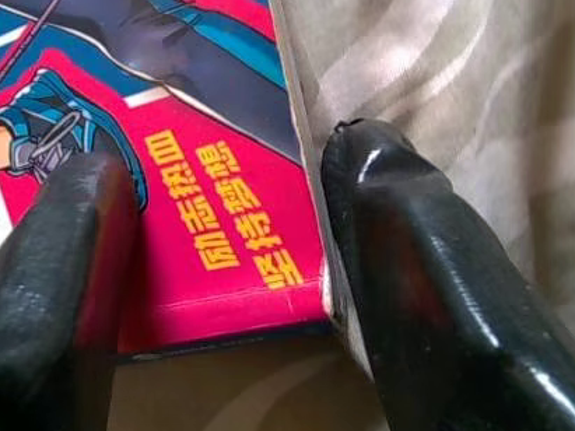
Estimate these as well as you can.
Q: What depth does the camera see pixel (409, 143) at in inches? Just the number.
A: 4.0
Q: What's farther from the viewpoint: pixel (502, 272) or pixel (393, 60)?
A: pixel (393, 60)
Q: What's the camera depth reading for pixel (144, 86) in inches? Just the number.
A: 4.1
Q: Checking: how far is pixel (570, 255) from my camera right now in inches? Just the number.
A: 3.4
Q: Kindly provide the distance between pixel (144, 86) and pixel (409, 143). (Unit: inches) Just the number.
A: 2.0
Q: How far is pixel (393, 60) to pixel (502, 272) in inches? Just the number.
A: 1.8
